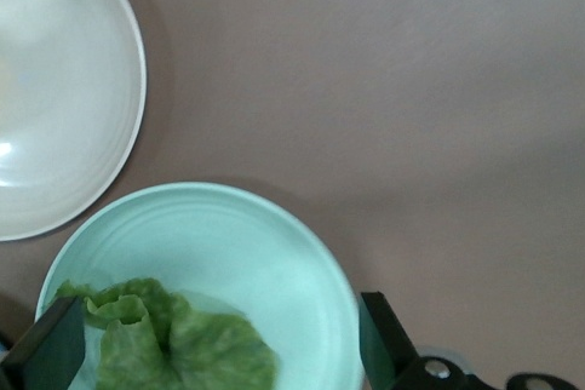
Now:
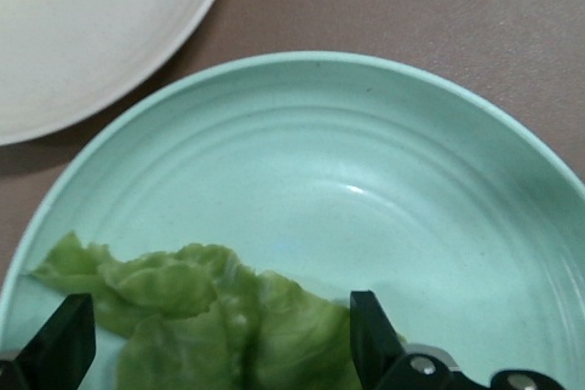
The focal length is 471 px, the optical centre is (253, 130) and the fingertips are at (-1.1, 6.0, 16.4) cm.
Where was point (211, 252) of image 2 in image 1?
[145, 283]
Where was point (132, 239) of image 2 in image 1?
[102, 276]
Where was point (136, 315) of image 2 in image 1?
[107, 320]
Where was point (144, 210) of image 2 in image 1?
[107, 260]
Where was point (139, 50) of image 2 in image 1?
[95, 164]
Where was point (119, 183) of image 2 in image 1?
[91, 249]
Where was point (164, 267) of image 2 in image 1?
[117, 300]
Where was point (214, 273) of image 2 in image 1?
[148, 293]
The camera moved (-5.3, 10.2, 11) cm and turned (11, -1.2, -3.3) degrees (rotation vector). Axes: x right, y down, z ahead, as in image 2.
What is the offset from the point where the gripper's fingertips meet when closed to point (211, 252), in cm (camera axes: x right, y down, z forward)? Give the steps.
Same point in image 1: (145, 283)
Lens distortion: small
Without the rotation = (145, 283) rotated by (-11, 1.2, 3.3) degrees = (135, 383)
Shift in y = 383 − 252 = 131 px
Pixels from centre = 383 − 130 = 253 px
Depth = (focal length × move down − pixels from centre × move ahead) ÷ shift = (471 × 10.2 − 253 × 11) ÷ 131 = (4804.2 − 2783) ÷ 131 = 2021.2 ÷ 131 = 15.4 cm
Right of the camera = (x − centre x) × depth ÷ focal length = (211 − 253) × 15.4 ÷ 471 = -1.4 cm
Down from the camera = (y − centre y) × depth ÷ focal length = (252 − 130) × 15.4 ÷ 471 = 4.0 cm
Offset = (right, down, depth) − fingertips = (-1.4, 4.0, 15.4) − (-1.1, 6.0, 16.4) = (-0.3, -2.0, -1.0) cm
Between the fingers? no
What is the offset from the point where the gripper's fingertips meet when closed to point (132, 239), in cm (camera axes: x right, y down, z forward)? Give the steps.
Same point in image 1: (102, 276)
Lens distortion: small
Without the rotation = (102, 276) rotated by (-11, 1.2, 3.3) degrees = (90, 372)
Shift in y = 372 − 239 = 133 px
Pixels from centre = 372 − 130 = 242 px
Depth = (focal length × move down − pixels from centre × move ahead) ÷ shift = (471 × 10.2 − 242 × 11) ÷ 133 = (4804.2 − 2662) ÷ 133 = 2142.2 ÷ 133 = 16.1 cm
Right of the camera = (x − centre x) × depth ÷ focal length = (132 − 253) × 16.1 ÷ 471 = -4.1 cm
Down from the camera = (y − centre y) × depth ÷ focal length = (239 − 130) × 16.1 ÷ 471 = 3.7 cm
Offset = (right, down, depth) − fingertips = (-4.1, 3.7, 16.1) − (-1.1, 6.0, 16.4) = (-3.0, -2.3, -0.3) cm
Between the fingers? no
